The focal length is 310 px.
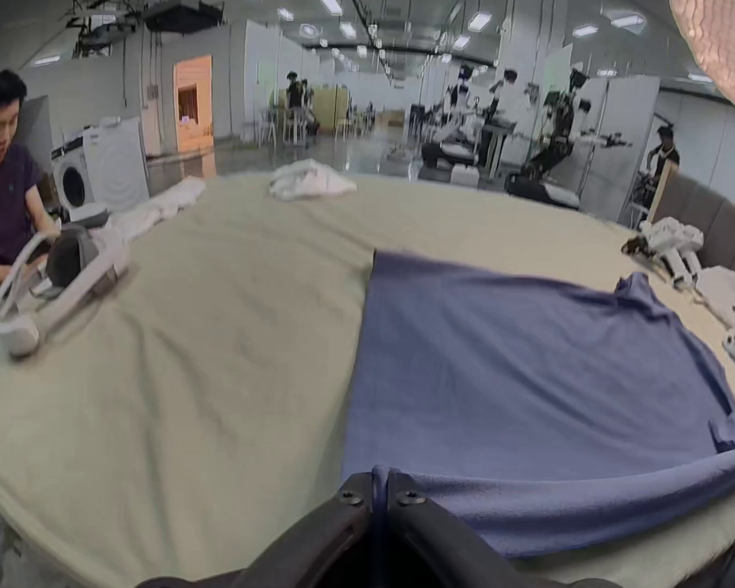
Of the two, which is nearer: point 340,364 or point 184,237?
point 340,364

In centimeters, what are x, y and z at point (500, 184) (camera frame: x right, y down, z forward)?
(163.3, -142.8, 352.1)

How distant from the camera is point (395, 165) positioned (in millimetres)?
3979

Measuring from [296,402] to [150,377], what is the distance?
16.5 cm

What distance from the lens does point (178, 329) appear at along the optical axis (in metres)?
0.326

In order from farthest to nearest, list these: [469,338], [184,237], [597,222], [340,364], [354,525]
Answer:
[597,222], [184,237], [469,338], [340,364], [354,525]

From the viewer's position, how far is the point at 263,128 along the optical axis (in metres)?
5.604

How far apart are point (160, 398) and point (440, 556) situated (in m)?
0.290

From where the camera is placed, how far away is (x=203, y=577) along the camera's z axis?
12.3 centimetres

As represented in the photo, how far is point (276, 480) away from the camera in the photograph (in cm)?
19.2

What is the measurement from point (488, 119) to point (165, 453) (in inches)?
176.52

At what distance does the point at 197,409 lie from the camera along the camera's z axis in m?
0.238

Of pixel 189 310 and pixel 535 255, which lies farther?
pixel 535 255

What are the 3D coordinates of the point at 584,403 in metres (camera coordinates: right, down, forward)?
(0.235, 0.110, 0.262)

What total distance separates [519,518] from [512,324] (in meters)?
0.274

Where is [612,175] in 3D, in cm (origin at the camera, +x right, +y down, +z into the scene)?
(241.7, -132.1, 233.9)

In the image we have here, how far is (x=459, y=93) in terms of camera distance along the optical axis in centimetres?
332.4

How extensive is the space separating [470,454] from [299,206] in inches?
25.49

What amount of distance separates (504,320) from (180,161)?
615.5cm

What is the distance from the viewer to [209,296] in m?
0.386

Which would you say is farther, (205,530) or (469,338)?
(469,338)

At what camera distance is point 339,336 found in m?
0.331

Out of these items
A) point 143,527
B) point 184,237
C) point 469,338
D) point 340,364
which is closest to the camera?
point 143,527
